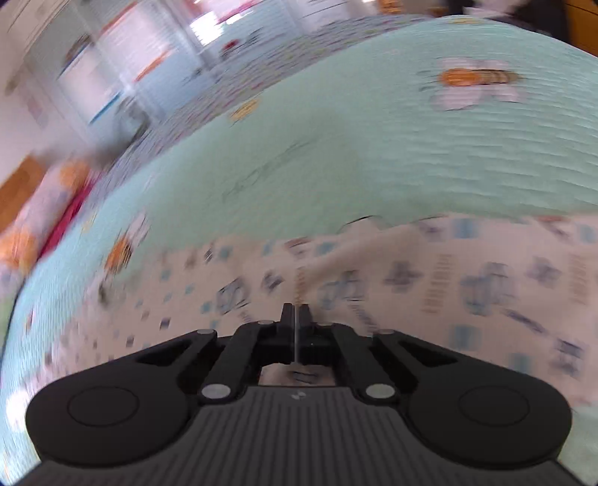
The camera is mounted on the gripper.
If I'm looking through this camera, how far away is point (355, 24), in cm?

Roughly 82.5cm.

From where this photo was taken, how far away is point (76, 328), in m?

Roughly 0.299m.

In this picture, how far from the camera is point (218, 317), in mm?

Roughly 187mm.

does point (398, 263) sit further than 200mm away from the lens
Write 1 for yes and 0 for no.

0

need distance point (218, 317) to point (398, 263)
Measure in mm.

Roughly 126mm.

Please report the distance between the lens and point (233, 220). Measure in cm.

Roughly 27.3cm.

